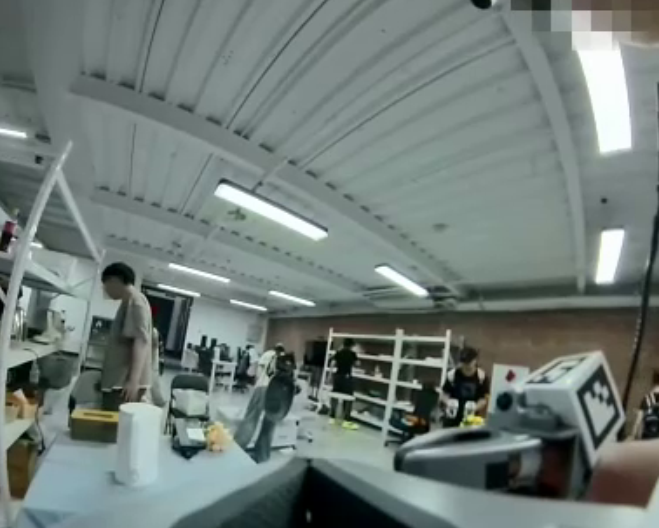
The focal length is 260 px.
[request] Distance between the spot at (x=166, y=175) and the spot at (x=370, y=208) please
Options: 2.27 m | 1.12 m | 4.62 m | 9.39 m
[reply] 2.27 m
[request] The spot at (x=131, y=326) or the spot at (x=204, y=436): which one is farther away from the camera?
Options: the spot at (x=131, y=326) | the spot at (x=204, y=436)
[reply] the spot at (x=131, y=326)
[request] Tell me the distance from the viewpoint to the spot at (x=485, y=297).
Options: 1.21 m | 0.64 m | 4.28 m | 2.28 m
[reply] 4.28 m
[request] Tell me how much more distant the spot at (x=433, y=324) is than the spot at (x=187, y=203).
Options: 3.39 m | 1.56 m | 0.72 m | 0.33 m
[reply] 1.56 m
